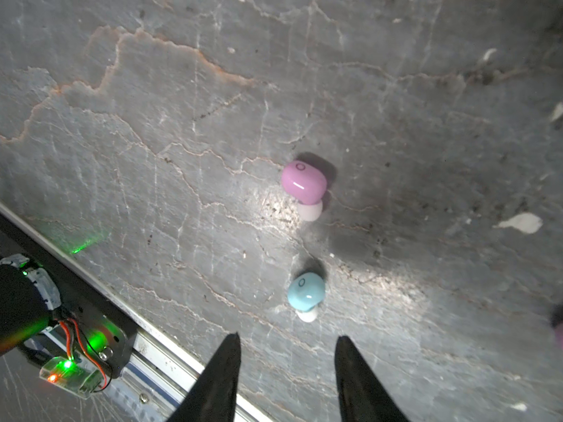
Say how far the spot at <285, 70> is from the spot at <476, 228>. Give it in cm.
It's about 10.4 cm.
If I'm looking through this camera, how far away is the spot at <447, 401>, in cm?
Maybe 12.4 cm.
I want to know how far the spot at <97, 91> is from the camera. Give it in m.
Somewhere near 0.144 m.
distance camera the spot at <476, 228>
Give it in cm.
Approximately 9.6 cm.
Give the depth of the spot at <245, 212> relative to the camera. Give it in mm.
Estimated at 133 mm.
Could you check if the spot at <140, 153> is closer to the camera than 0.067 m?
No.
